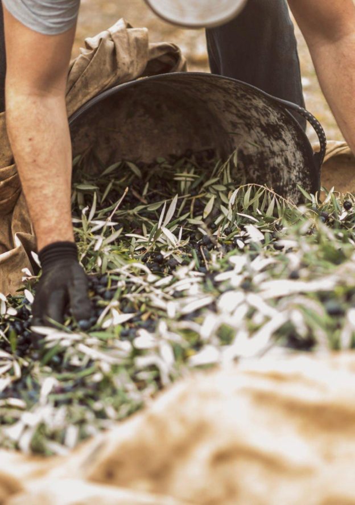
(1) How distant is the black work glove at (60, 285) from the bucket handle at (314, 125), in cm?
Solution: roughly 63.6 cm
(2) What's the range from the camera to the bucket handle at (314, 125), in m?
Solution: Looks like 1.771 m.
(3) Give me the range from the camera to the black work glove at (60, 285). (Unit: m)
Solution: Roughly 1.455 m from the viewpoint.
